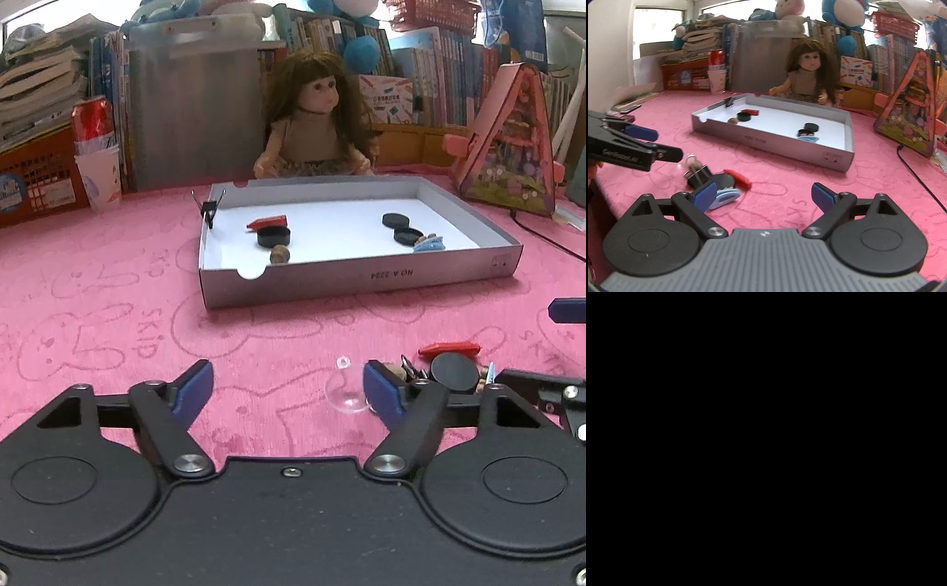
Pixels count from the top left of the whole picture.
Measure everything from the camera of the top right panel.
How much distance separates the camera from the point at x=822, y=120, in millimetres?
The depth is 411 millimetres.

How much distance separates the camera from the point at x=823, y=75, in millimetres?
The depth is 465 millimetres.

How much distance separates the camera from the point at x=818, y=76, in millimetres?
The depth is 470 millimetres.

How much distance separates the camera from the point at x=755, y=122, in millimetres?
The depth is 373 millimetres.

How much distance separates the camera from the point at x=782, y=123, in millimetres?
The depth is 375 millimetres.

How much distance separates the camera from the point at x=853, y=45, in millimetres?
The depth is 450 millimetres.

